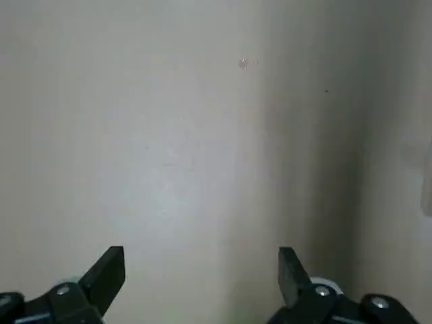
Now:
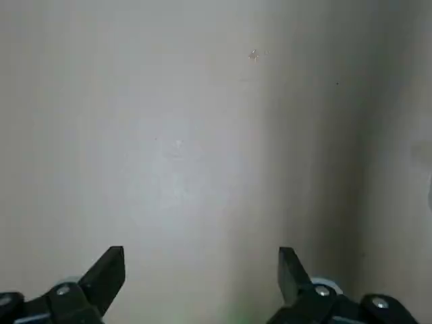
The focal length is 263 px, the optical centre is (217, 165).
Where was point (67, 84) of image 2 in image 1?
[63, 93]
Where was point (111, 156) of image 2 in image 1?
[107, 162]
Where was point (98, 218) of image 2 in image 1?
[96, 224]
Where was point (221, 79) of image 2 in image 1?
[214, 85]
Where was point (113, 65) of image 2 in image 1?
[107, 73]
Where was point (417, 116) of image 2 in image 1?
[408, 117]
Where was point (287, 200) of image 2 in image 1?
[282, 203]
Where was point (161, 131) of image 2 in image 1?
[156, 137]
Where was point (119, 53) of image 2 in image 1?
[112, 61]
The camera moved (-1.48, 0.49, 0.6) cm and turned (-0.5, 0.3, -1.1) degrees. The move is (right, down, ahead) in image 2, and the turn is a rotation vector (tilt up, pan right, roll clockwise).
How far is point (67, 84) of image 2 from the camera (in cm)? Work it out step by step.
Same point in image 1: (63, 93)
Lens distortion: small
Corrected for the turn = (63, 93) rotated by (0.5, -0.3, 1.1) degrees = (62, 87)
Parallax in x = 62 - 67 = -5 px, too small to triangulate
Estimated depth ≈ 55.6 cm
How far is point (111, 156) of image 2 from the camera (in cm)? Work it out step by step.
Same point in image 1: (107, 162)
Lens distortion: small
Corrected for the turn = (107, 162) rotated by (0.5, -0.3, 1.1) degrees = (105, 158)
Parallax in x = 105 - 111 = -6 px, too small to triangulate
Estimated depth ≈ 58.7 cm
